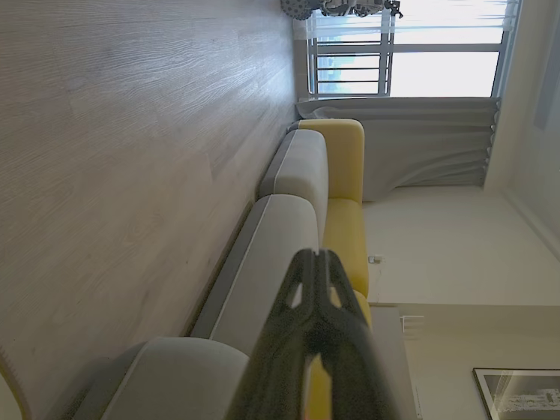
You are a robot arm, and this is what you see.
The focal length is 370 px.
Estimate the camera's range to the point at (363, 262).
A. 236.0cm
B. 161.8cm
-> A
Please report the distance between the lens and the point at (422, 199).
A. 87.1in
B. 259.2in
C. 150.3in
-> C
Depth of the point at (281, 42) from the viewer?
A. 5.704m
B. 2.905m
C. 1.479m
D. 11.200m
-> B
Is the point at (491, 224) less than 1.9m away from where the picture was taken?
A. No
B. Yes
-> A
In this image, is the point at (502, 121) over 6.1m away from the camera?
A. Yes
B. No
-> B
